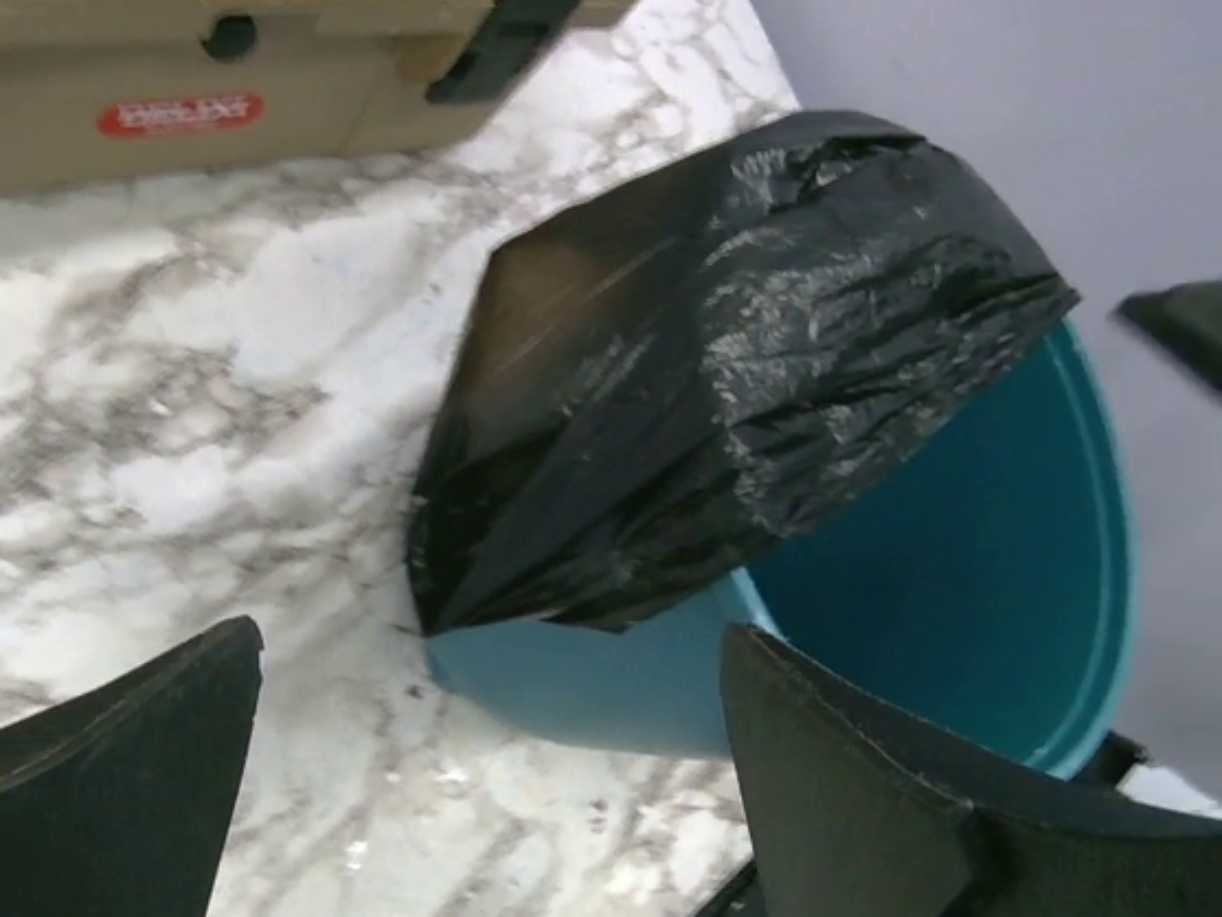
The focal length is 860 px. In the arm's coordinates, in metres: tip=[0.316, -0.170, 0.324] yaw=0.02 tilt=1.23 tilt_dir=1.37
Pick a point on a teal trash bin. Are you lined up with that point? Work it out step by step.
Teal trash bin: pixel (966, 591)
Where the gripper would land if it went straight down: (168, 736)
Gap right in the image ≈ 0.299 m
Gap up in the image ≈ 0.061 m
Image right, in the arm's axes = (cos(yaw), sin(yaw)) = (cos(0.02), sin(0.02)) = (1.000, 0.020)
Image up, in the arm's axes = (-sin(yaw), cos(yaw)) = (-0.020, 1.000)
Move = gap right × image right + gap up × image up = 0.299 × (1.000, 0.020) + 0.061 × (-0.020, 1.000) = (0.298, 0.067) m
Target = tip + move = (0.316, -0.170) + (0.298, 0.067) = (0.614, -0.103) m
Distance to move = √(0.298² + 0.067²) = 0.305 m
Lined up (within 0.02 m)? 0.305 ≥ 0.02, so no
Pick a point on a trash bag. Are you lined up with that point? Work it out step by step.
Trash bag: pixel (711, 349)
Where the gripper would land if it went straight down: (168, 736)
Gap right in the image ≈ 0.081 m
Gap up in the image ≈ 0.089 m
Image right, in the arm's axes = (cos(yaw), sin(yaw)) = (cos(0.02), sin(0.02)) = (1.000, 0.020)
Image up, in the arm's axes = (-sin(yaw), cos(yaw)) = (-0.020, 1.000)
Move = gap right × image right + gap up × image up = 0.081 × (1.000, 0.020) + 0.089 × (-0.020, 1.000) = (0.079, 0.091) m
Target = tip + move = (0.316, -0.170) + (0.079, 0.091) = (0.395, -0.079) m
Distance to move = √(0.079² + 0.091²) = 0.121 m
Lined up (within 0.02 m)? 0.121 ≥ 0.02, so no
